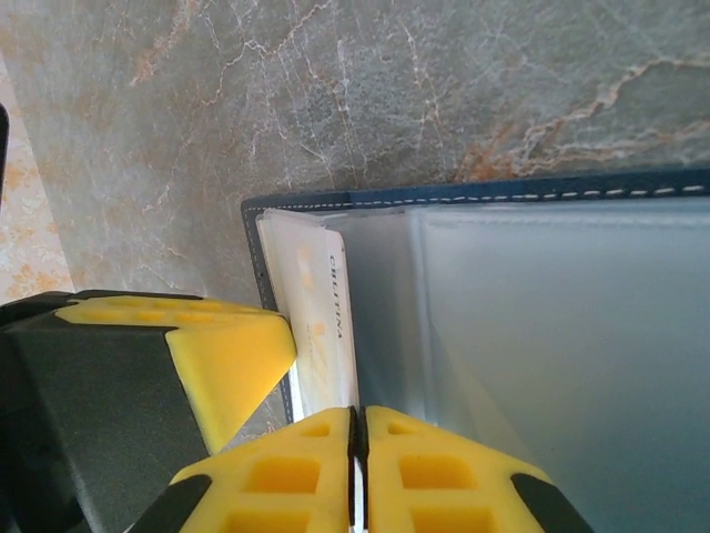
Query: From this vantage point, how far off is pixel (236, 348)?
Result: 4.7 inches
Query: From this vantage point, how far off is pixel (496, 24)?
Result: 2.8 inches
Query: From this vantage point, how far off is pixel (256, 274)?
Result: 6.2 inches
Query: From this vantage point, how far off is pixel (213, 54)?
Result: 5.4 inches
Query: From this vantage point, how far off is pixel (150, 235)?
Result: 9.4 inches
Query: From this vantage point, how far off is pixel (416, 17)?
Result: 3.2 inches
